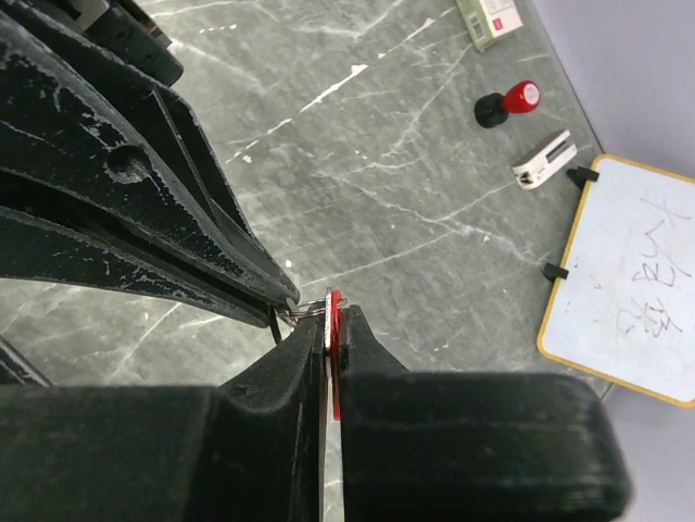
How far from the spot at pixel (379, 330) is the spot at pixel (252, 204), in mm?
198
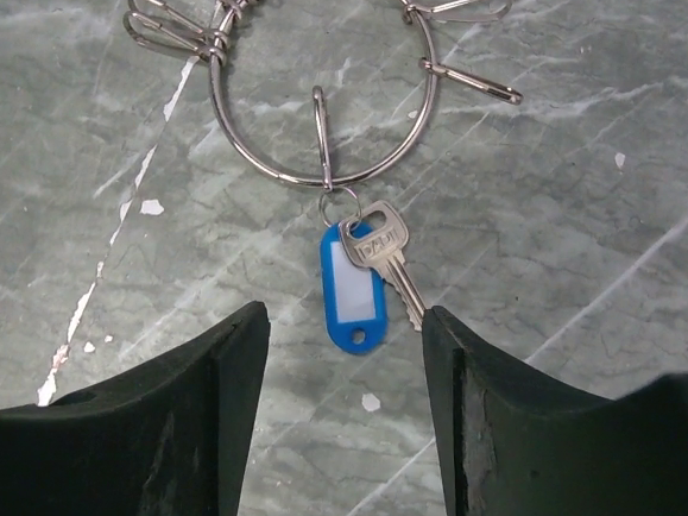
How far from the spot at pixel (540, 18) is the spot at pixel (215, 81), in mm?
123
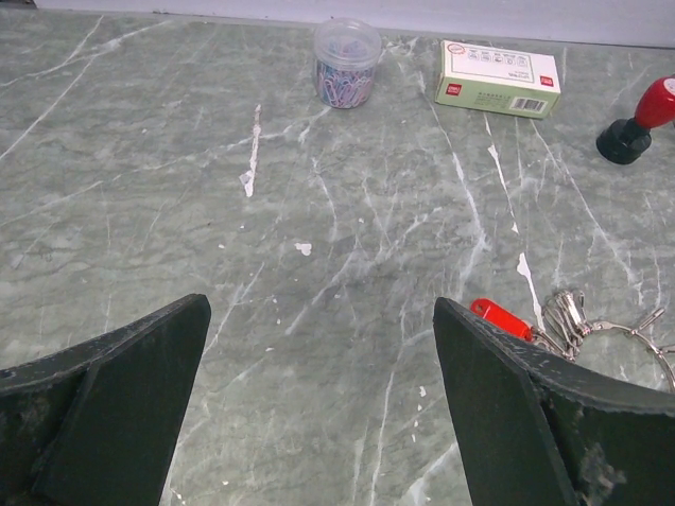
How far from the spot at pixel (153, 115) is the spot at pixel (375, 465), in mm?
338
